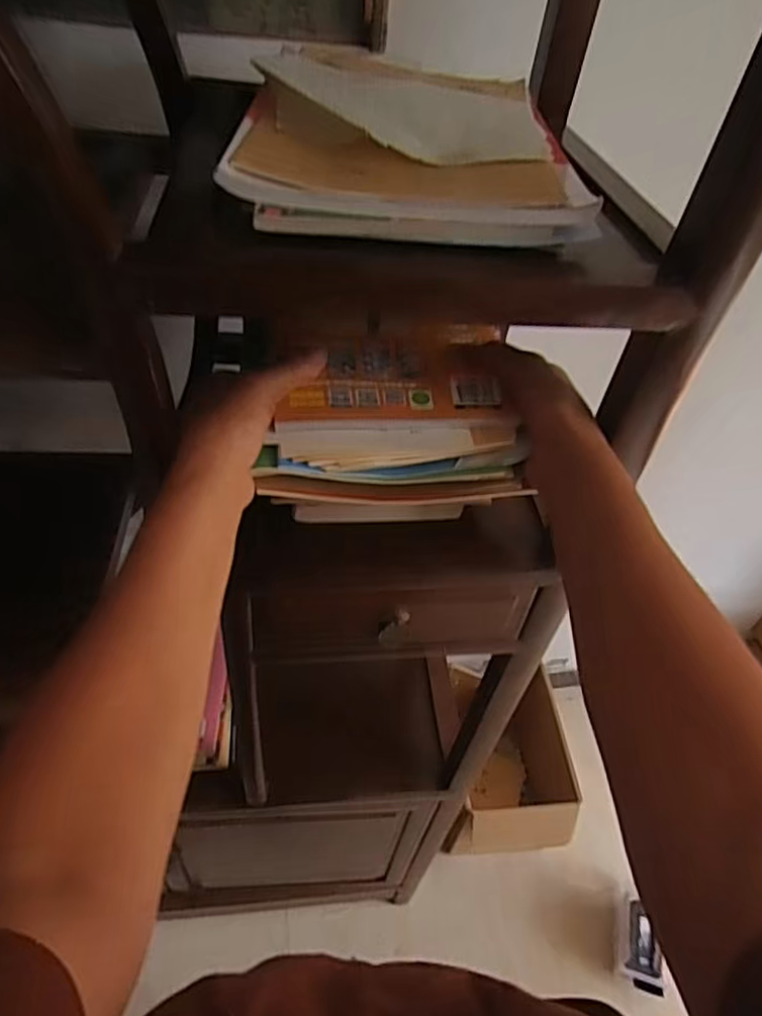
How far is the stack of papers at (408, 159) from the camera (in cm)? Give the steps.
Edge pixels: (215, 176), (601, 202)
Actual span ≈ 26.5 cm
Span in the image = √((601 - 215)² + (202 - 176)²) = 387 px
Focal length ≈ 630 px
Distance = focal length · actual span / span in the image = 630 · 26.5 / 387 = 43.1 cm
